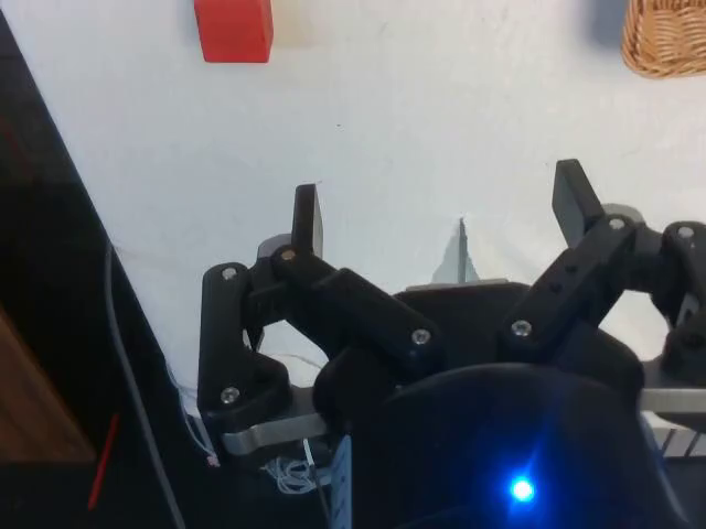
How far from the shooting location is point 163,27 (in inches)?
21.81

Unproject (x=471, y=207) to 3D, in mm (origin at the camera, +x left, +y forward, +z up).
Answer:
(-120, 690, 71)

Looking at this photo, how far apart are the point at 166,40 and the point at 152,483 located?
811 millimetres

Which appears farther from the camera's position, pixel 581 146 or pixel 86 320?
pixel 86 320

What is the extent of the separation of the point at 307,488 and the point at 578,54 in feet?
2.54

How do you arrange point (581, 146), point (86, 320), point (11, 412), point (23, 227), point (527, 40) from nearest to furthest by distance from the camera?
point (527, 40) < point (581, 146) < point (11, 412) < point (86, 320) < point (23, 227)

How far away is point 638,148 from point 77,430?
91.2 centimetres

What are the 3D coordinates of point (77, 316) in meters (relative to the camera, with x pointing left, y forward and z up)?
(0.584, 1.422, -0.085)

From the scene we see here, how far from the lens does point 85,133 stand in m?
0.63

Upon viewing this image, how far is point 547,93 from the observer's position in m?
0.59

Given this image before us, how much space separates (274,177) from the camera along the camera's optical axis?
665mm

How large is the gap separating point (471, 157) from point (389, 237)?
5.09 inches

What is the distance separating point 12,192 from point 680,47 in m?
1.53

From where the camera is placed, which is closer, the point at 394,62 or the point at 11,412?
the point at 394,62

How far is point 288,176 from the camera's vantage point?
664 millimetres

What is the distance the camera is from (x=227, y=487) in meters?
1.12

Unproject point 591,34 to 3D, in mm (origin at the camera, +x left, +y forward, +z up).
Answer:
(-193, 553, 198)

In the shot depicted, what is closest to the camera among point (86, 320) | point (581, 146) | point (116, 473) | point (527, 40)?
point (527, 40)

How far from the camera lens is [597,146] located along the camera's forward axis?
0.63 meters

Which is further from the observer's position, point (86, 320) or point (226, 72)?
point (86, 320)

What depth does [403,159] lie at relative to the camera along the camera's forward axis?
0.65 m

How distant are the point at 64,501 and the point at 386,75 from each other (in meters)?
0.91

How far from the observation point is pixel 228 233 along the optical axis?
721 millimetres
